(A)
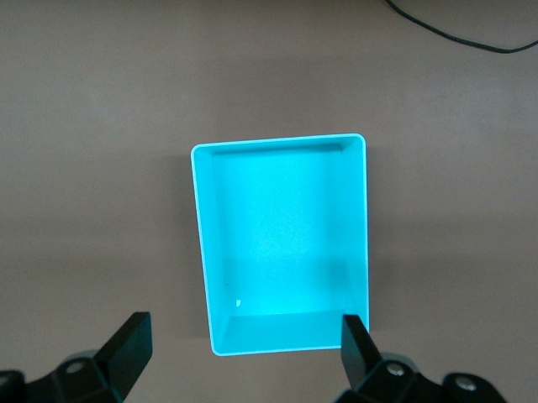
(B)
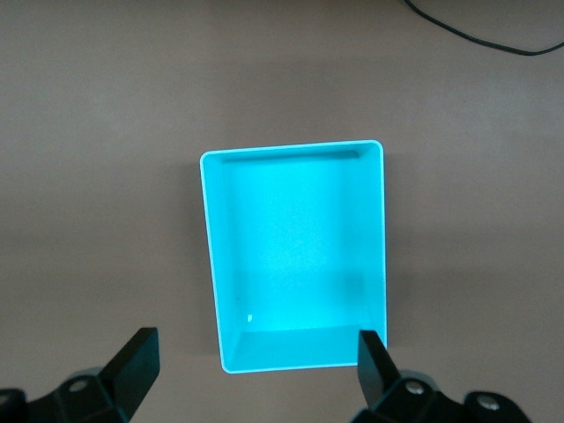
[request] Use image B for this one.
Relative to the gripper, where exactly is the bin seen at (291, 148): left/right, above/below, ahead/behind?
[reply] 0.023 m right, 0.111 m up, 0.310 m forward.
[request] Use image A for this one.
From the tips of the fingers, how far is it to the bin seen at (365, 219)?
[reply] 0.336 m.
